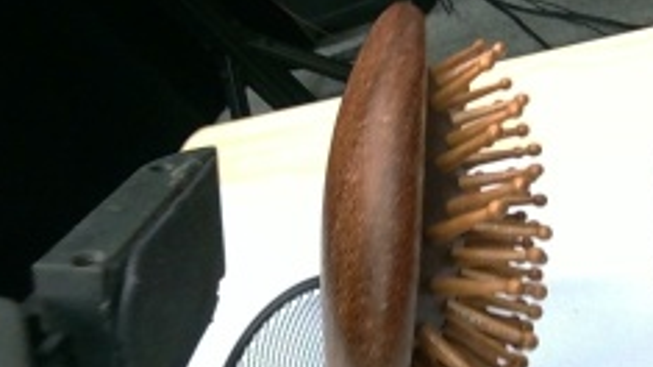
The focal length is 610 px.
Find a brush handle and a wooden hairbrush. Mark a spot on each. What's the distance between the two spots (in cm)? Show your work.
Brush handle: at (373, 198), depth ~ 9.3 cm
Wooden hairbrush: at (434, 290), depth ~ 10.5 cm
Difference in the image plane ~ 2.0 cm
Depth difference = 10.5 - 9.3 = 1.2 cm
Distance = sqrt(difference in the image plane**2 + depth difference**2) = sqrt(2.0**2 + 1.2**2) = 2.3 cm
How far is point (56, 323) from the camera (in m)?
0.07
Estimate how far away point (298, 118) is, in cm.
55.9
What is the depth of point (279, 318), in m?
0.25
